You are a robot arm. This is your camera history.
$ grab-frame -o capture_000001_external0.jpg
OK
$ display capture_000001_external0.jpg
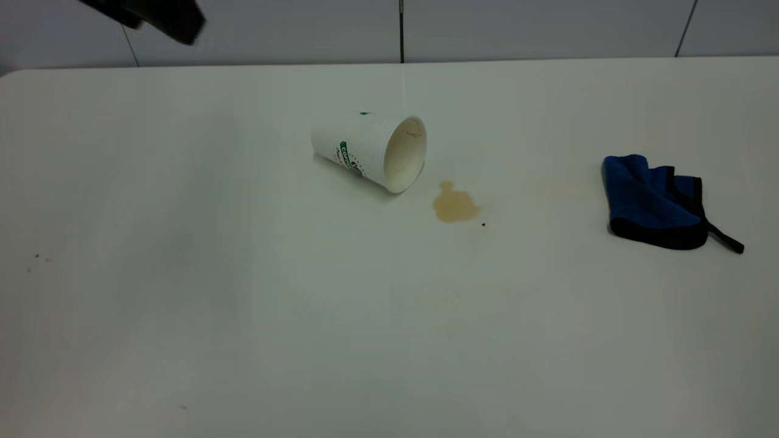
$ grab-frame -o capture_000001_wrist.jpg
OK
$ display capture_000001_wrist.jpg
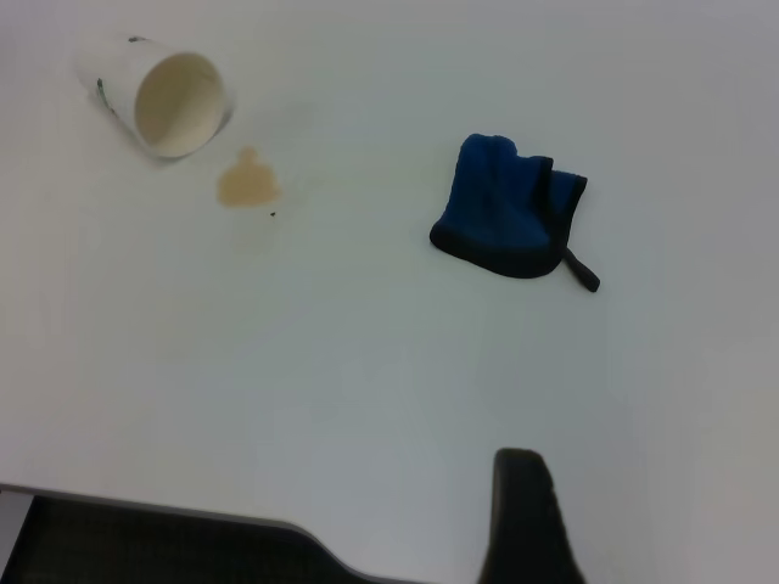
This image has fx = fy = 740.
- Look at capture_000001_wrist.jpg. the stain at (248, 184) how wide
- Measured across, the stain at (248, 184) comes to 5.1 centimetres.
